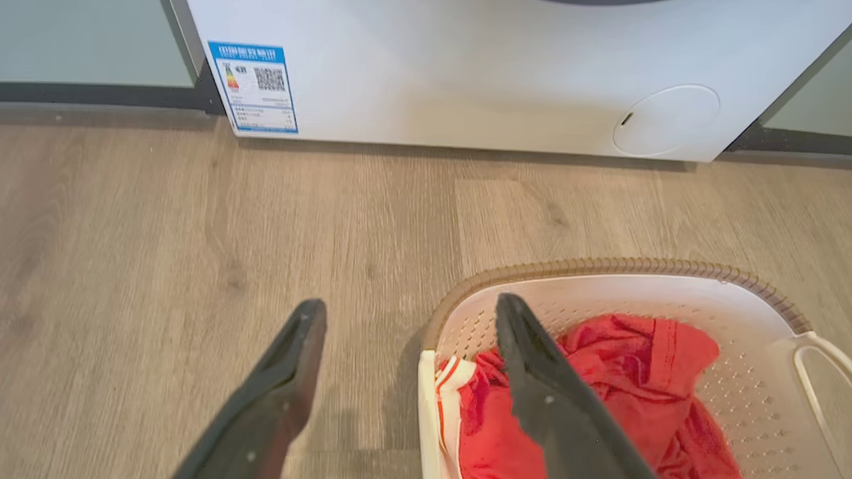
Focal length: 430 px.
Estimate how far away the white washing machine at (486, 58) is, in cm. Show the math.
Real span ≈ 59.8 cm
Edges: (207, 58), (817, 58)
Span in pixels = 817 − 207 = 610 px
Depth = focal length × real span ÷ span in pixels = 430 × 59.8 ÷ 610 = 42.2 cm
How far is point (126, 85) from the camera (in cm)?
43.3
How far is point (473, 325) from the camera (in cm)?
35.0
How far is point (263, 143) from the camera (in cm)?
52.4
